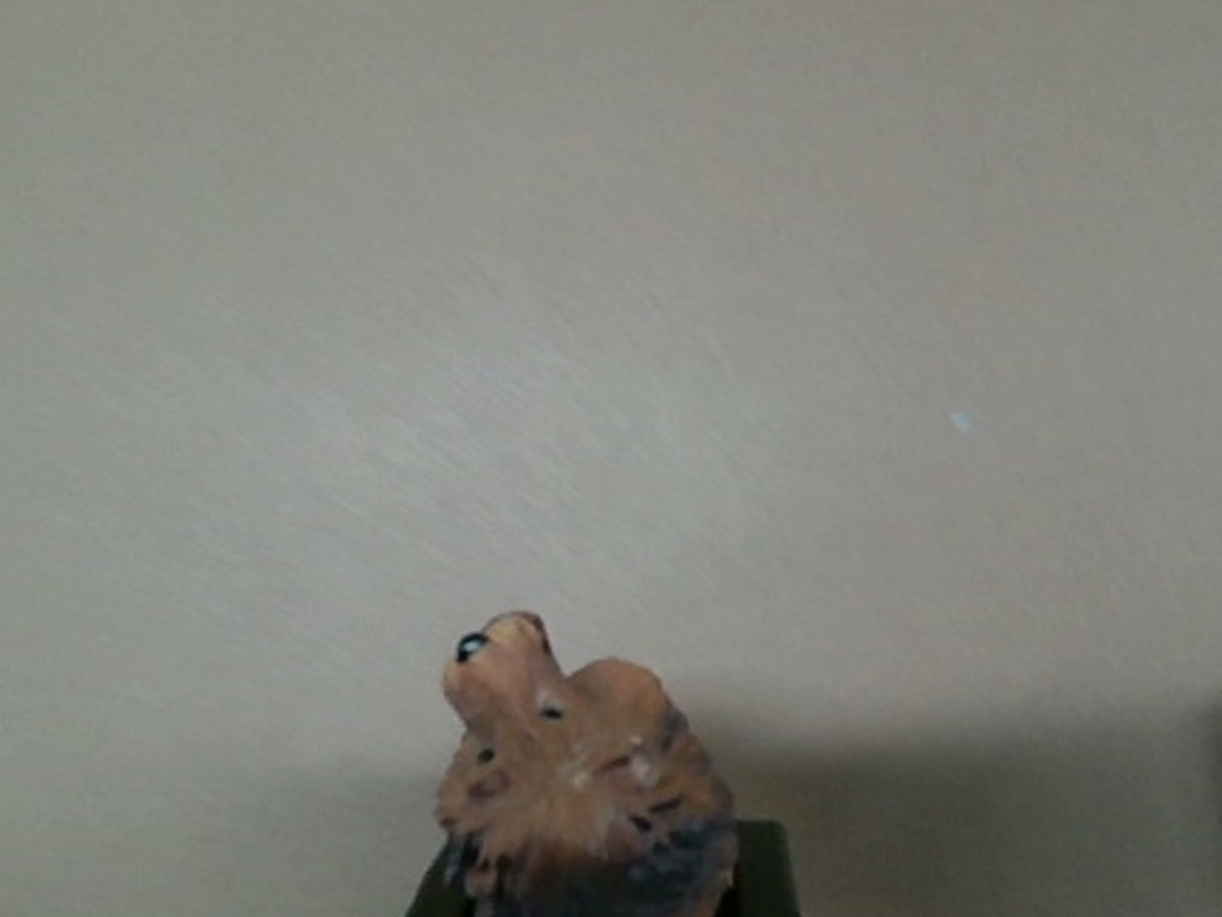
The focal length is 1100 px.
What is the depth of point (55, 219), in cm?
20.9
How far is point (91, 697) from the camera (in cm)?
19.9
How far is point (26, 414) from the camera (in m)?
0.205
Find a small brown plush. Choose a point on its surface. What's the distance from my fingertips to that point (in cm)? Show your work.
Where the fingertips would meet: at (616, 885), depth ≈ 16.4 cm
Small brown plush: at (584, 810), depth ≈ 12.7 cm
Ahead = object depth - fingertip depth = 12.7 - 16.4 = -3.7 cm
Right of the fingertips ≈ -0.1 cm
Down from the fingertips ≈ -2.3 cm
Total distance = √(ahead² + right² + down²) = √((-3.7)² + (-0.1)² + (-2.3)²) = 4.4 cm
